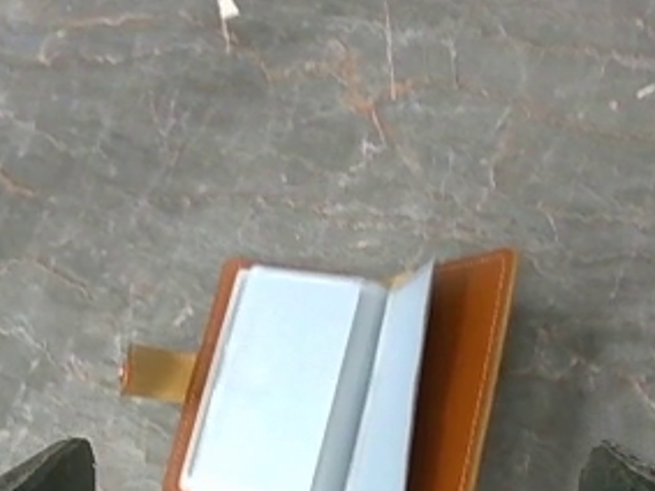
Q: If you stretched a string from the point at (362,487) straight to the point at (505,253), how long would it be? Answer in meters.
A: 0.095 m
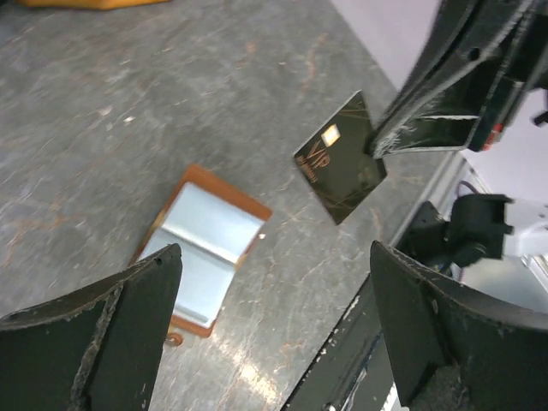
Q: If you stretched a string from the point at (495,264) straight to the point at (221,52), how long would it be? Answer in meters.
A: 0.653 m
